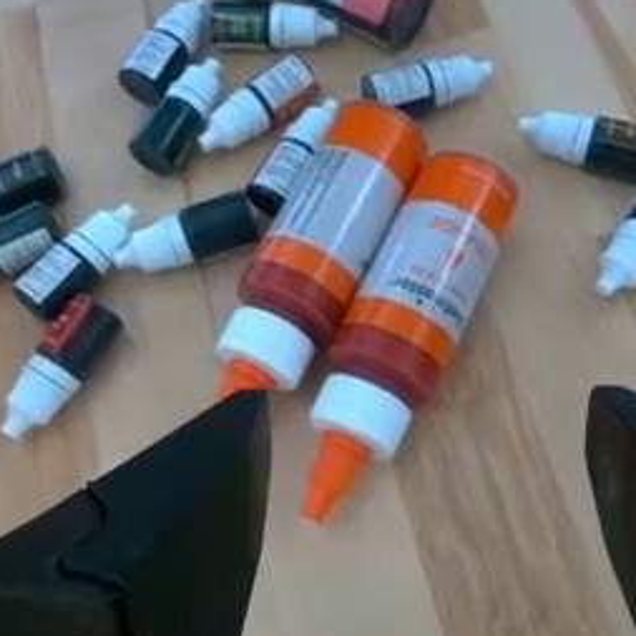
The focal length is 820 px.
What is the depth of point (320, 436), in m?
0.25
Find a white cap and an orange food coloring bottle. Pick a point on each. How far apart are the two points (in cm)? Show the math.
White cap: at (358, 408), depth ≈ 22.7 cm
Orange food coloring bottle: at (400, 330), depth ≈ 23.3 cm
Gap in the image plane ≈ 2.5 cm
Depth gap = 23.3 - 22.7 = 0.6 cm
Distance = √(gap in the image plane² + depth gap²) = √(2.5² + 0.6²) = 2.6 cm
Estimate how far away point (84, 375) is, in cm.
25.7
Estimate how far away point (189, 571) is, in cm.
7.3
